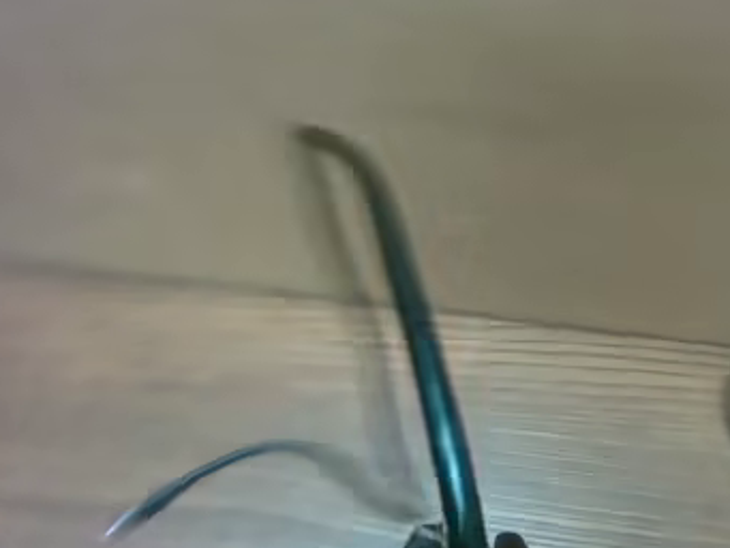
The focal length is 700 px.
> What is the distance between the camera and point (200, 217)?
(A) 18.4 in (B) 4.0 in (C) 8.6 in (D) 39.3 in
A
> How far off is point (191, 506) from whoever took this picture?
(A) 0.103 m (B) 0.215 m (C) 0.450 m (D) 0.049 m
C
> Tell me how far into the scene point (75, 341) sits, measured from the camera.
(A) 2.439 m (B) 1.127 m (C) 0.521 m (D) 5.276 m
C
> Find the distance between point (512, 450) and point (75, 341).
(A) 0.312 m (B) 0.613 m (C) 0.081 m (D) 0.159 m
A
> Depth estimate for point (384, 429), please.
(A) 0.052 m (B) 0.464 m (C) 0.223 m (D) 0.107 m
B
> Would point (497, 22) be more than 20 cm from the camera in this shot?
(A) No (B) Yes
B
